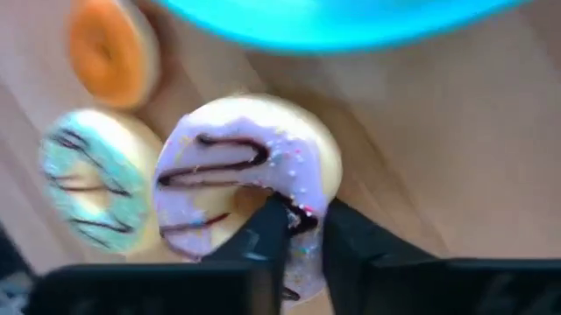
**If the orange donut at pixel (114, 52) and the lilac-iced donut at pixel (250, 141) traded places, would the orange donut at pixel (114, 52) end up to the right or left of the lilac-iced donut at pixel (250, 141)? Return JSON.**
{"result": "right"}

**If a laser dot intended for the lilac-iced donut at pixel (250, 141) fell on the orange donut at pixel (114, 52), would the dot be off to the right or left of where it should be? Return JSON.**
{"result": "left"}

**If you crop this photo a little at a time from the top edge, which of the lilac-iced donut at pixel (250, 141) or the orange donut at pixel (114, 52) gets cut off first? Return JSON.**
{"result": "the orange donut"}

